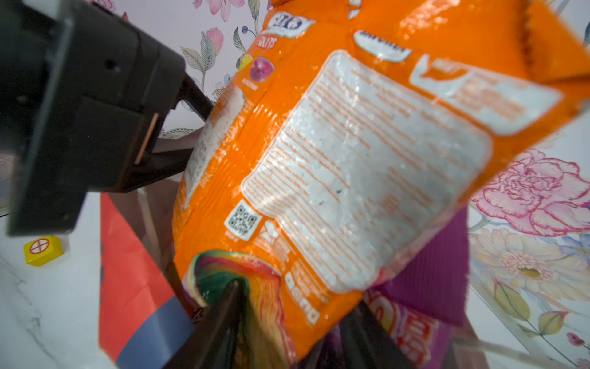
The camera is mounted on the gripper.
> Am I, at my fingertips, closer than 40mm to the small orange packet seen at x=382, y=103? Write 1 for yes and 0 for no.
0
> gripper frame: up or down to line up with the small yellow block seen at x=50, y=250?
down
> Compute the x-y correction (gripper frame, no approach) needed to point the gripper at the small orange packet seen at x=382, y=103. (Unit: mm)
right by 29mm, up by 78mm
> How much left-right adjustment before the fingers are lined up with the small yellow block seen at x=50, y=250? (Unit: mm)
left by 341mm
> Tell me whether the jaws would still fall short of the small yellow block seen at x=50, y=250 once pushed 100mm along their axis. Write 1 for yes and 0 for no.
1
